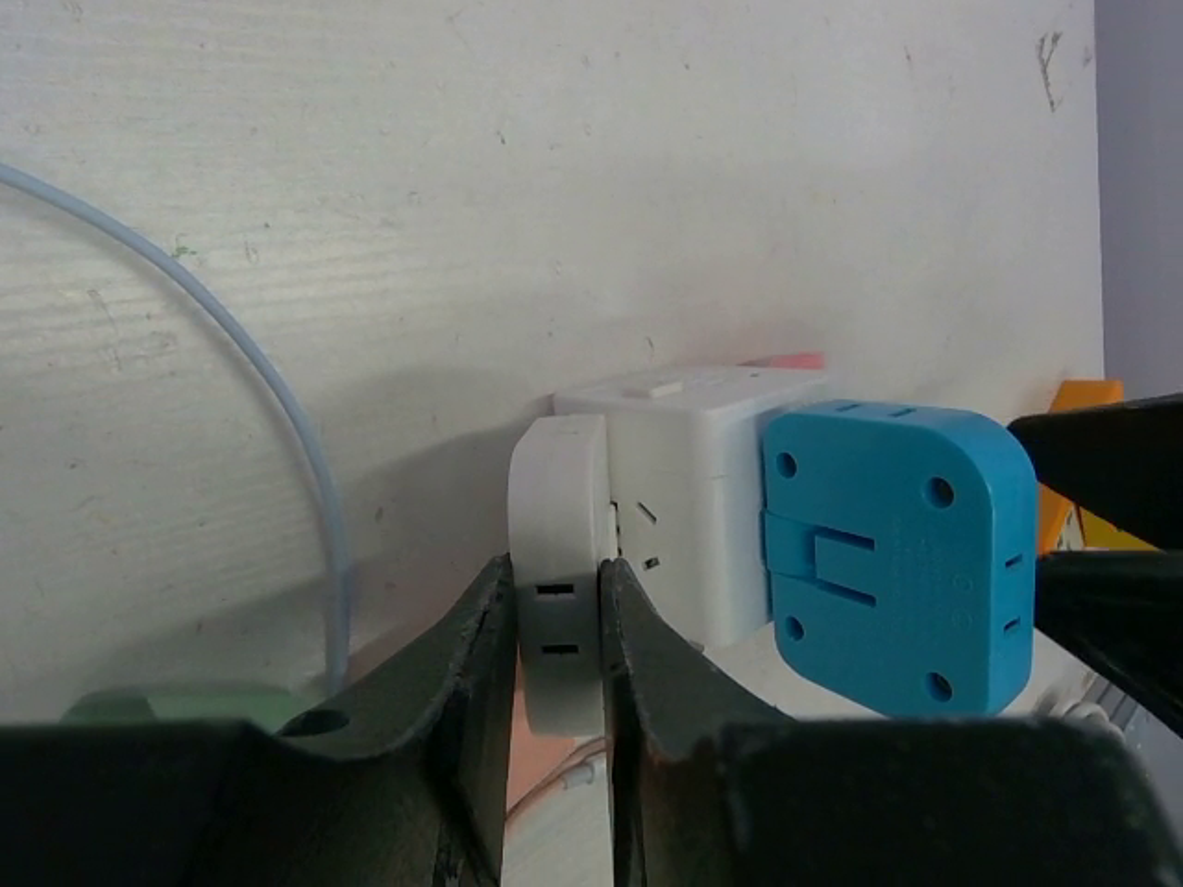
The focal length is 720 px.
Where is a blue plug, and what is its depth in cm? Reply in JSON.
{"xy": [901, 507], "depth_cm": 13.5}
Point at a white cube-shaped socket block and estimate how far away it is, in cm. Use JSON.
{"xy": [684, 425], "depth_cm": 16.0}
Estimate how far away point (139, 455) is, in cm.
14.2
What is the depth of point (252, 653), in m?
0.16
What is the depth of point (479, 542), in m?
0.19
